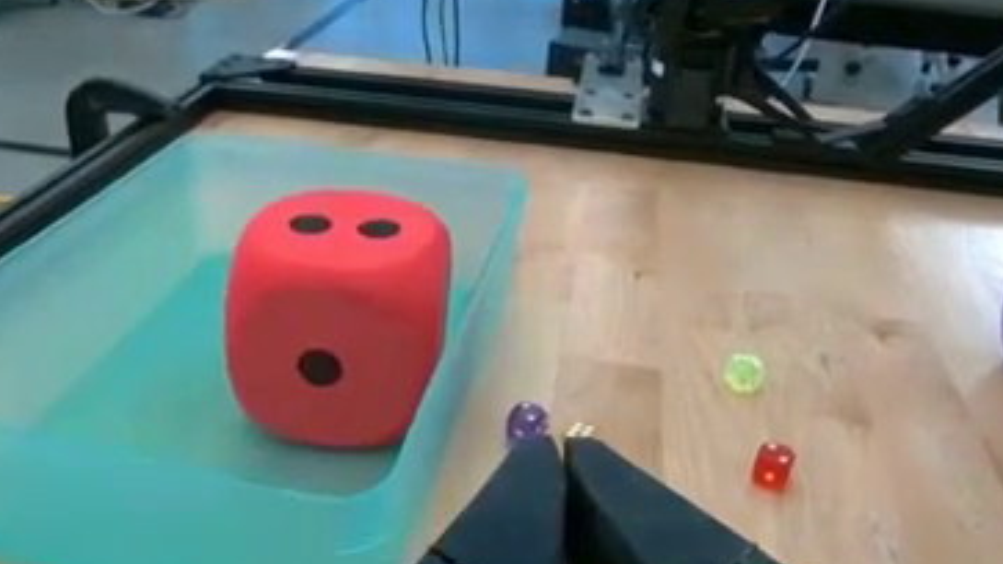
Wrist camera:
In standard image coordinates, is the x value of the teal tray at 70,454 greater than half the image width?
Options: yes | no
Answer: no
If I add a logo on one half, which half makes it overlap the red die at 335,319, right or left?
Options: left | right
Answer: left
